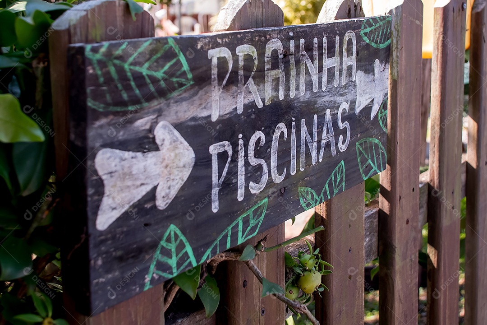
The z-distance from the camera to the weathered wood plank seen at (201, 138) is one hundred twenty-seven centimetres.
